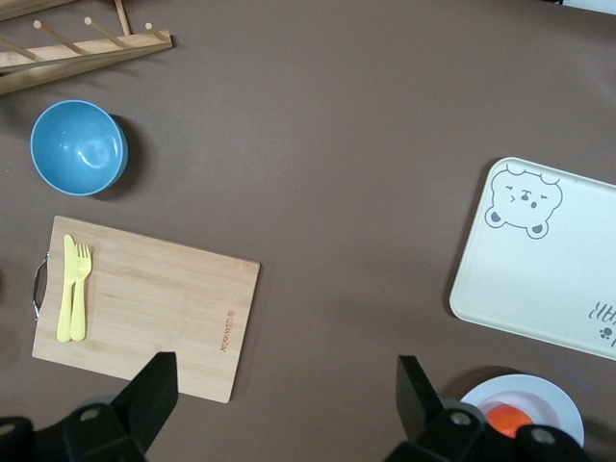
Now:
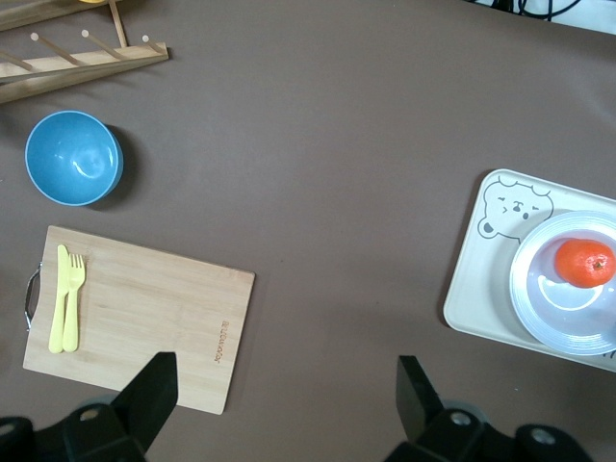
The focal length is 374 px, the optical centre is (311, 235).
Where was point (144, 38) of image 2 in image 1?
[148, 25]
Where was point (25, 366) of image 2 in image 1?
[34, 354]
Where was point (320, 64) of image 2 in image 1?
[326, 51]
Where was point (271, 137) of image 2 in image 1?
[276, 125]
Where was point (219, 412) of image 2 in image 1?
[225, 401]
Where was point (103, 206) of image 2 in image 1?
[108, 196]
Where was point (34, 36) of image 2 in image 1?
[36, 23]
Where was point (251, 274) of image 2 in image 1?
[256, 264]
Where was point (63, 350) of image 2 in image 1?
[70, 339]
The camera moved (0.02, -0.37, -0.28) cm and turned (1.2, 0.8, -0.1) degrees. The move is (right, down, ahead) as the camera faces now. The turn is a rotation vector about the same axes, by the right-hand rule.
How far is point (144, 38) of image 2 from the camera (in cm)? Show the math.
In image 1: (148, 25)
Lens distortion: small
Corrected for the turn = (148, 25) rotated by (-1.2, -0.8, 0.1) degrees = (144, 34)
Parallax in y = 34 - 38 = -4 px, too small to triangulate
Depth: about 51.8 cm
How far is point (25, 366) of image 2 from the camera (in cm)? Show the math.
In image 1: (34, 354)
Lens distortion: small
Corrected for the turn = (34, 354) rotated by (-1.2, -0.8, 0.1) degrees = (24, 364)
Parallax in y = 364 - 366 = -2 px, too small to triangulate
Depth: about 59.8 cm
